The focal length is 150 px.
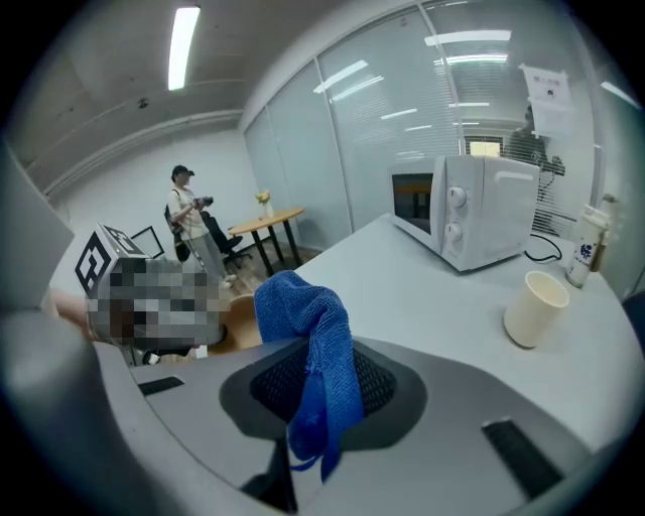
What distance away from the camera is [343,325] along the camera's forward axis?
94 mm

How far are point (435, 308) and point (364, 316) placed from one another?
5.43 inches

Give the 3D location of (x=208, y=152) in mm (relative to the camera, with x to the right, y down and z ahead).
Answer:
(-2134, -1934, 1995)

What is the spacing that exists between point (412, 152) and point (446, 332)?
1279 mm

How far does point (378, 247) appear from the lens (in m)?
0.493

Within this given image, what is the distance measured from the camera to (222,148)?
2130 millimetres

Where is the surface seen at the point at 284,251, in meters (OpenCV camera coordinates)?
(-0.644, -0.127, 2.303)

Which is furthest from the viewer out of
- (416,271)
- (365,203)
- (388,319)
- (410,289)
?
(365,203)

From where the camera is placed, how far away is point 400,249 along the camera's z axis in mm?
446

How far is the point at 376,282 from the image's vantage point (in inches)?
13.89

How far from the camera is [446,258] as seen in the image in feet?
1.022

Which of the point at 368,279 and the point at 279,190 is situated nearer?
the point at 368,279

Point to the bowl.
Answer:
(237, 328)

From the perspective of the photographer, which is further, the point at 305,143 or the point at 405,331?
the point at 305,143

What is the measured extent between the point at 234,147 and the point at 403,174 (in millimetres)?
3294

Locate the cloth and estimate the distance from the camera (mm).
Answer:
(329, 333), 90 mm

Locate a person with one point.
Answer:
[187, 218]

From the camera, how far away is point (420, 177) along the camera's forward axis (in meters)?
0.345

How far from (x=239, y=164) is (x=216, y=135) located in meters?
0.751

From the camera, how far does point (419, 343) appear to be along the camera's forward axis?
0.202 m
